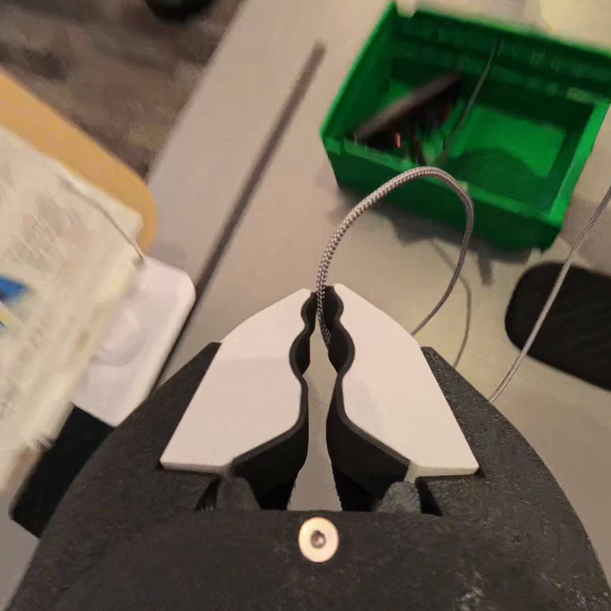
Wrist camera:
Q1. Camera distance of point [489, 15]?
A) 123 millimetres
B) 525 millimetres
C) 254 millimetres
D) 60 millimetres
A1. B) 525 millimetres

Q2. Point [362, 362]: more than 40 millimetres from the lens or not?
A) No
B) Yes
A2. B) Yes

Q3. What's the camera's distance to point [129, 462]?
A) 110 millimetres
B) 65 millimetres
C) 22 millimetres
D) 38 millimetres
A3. B) 65 millimetres

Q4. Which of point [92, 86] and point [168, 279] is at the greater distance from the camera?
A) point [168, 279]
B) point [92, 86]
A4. B) point [92, 86]

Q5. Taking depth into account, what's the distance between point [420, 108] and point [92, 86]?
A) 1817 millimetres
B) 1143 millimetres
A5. A) 1817 millimetres

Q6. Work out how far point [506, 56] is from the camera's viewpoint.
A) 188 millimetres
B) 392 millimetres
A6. B) 392 millimetres

